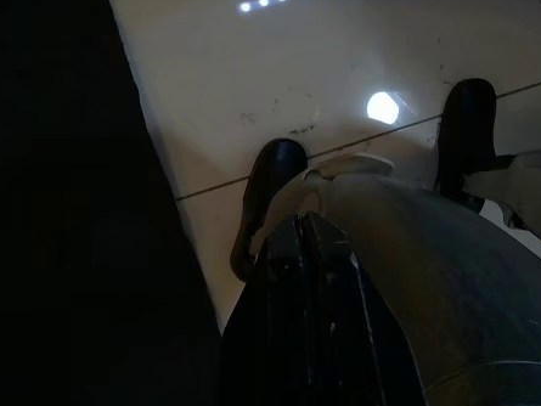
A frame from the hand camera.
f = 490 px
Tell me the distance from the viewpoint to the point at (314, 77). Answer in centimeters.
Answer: Around 62.4 centimeters
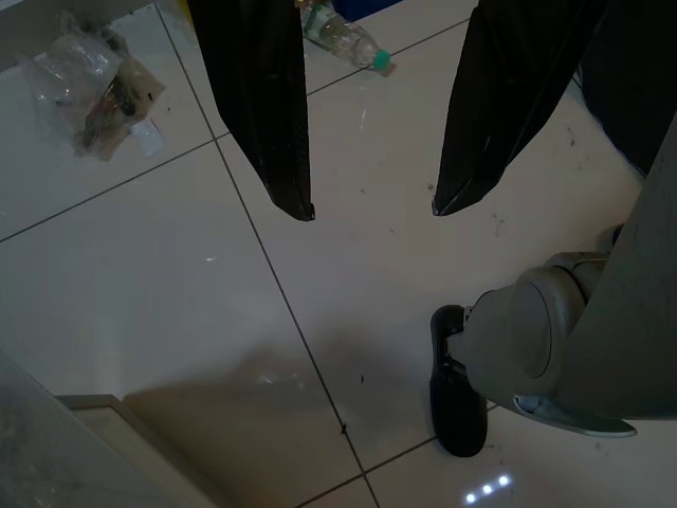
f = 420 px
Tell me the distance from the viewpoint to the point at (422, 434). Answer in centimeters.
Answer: Around 57.5 centimeters
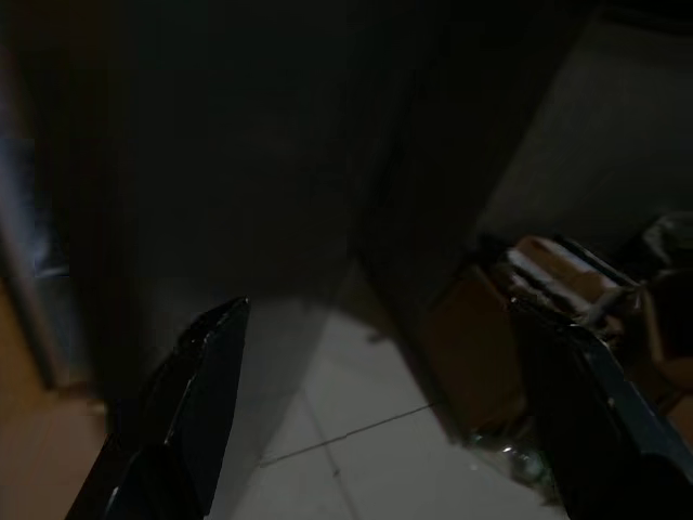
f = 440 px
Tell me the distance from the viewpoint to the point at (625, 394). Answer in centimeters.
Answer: Around 7.1 centimeters
